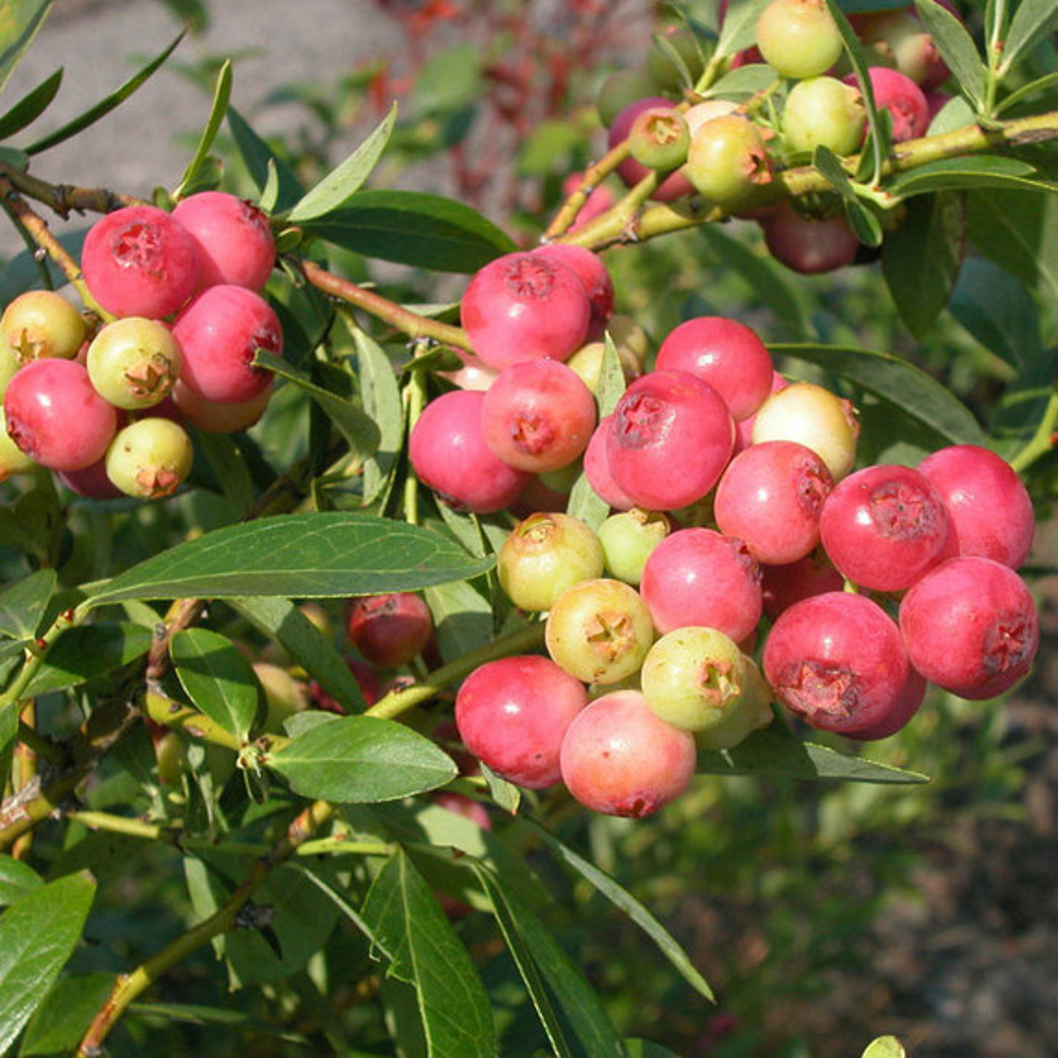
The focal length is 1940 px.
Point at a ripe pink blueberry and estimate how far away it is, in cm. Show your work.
Pixel: (836, 661)
Edge pixels: (772, 626), (901, 700)
Size in pixels = sqrt((901 - 772)^2 + (700 - 626)^2) = 149 px
Real size ≈ 1.4 cm
Depth = focal length * real size / size in pixels = 1940 * 1.4 / 149 = 18.2 cm
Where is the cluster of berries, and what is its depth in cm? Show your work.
Pixel: (705, 546)
Edge pixels: (411, 435), (1027, 668)
Size in pixels = sqrt((1027 - 411)^2 + (668 - 435)^2) = 659 px
Real size ≈ 6.5 cm
Depth = focal length * real size / size in pixels = 1940 * 6.5 / 659 = 19.1 cm
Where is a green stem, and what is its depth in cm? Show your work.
Pixel: (200, 931)
Edge pixels: (78, 1047), (330, 805)
Size in pixels = sqrt((330 - 78)^2 + (1047 - 805)^2) = 349 px
Real size ≈ 3.9 cm
Depth = focal length * real size / size in pixels = 1940 * 3.9 / 349 = 21.7 cm
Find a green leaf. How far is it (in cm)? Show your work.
Pixel: (295, 559)
Edge pixels: (84, 589), (491, 559)
Size in pixels = sqrt((491 - 84)^2 + (589 - 559)^2) = 408 px
Real size ≈ 4.0 cm
Depth = focal length * real size / size in pixels = 1940 * 4.0 / 408 = 19.0 cm
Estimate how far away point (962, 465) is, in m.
0.198
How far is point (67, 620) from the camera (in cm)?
20.0
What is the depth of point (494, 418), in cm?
20.2
